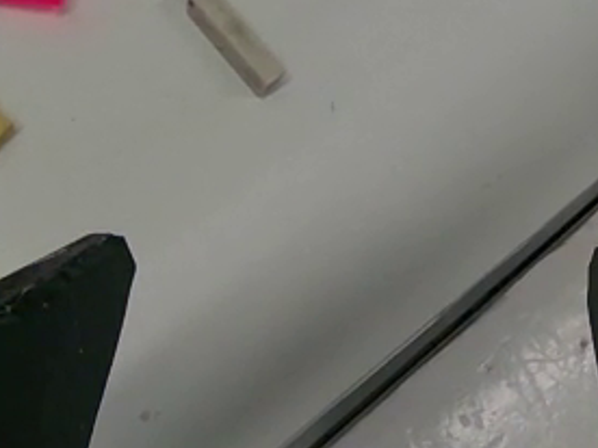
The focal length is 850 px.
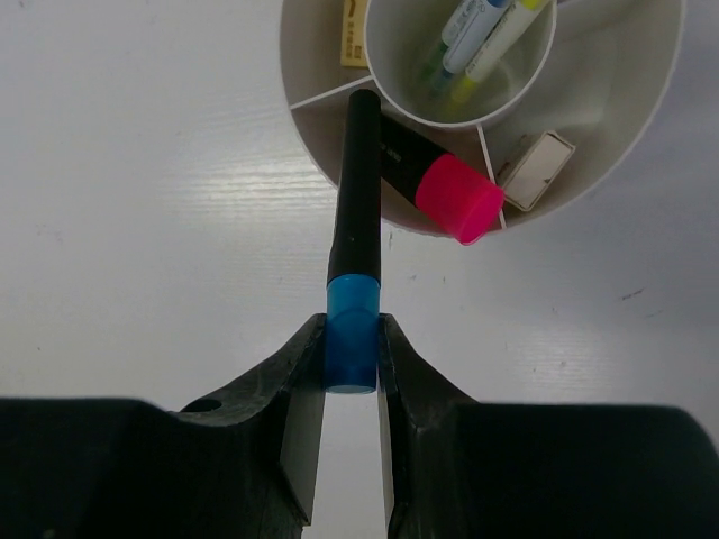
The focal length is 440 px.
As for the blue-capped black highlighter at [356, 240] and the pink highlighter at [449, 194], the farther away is the pink highlighter.
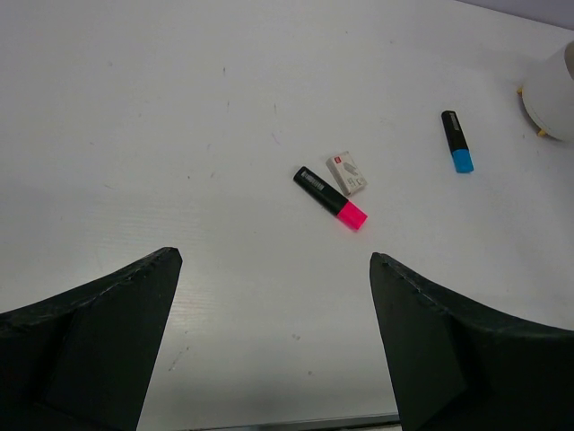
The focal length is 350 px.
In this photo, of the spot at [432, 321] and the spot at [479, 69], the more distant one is the spot at [479, 69].
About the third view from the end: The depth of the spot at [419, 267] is 0.404 meters.
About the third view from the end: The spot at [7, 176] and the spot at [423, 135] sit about 0.190 meters from each other.
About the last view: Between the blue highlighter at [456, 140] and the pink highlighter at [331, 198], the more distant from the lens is the blue highlighter.
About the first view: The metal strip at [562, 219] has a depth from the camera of 0.432 meters.
